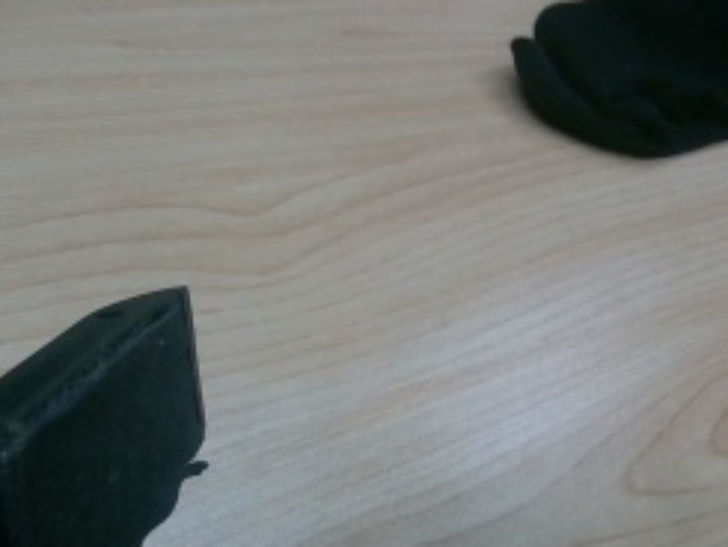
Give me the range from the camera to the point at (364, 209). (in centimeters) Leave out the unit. 20.6
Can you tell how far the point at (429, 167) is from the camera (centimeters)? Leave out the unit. 22.6
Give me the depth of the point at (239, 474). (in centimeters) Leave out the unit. 14.0
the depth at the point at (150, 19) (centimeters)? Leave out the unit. 28.1
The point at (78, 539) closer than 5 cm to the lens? No.
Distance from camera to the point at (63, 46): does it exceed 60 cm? No.
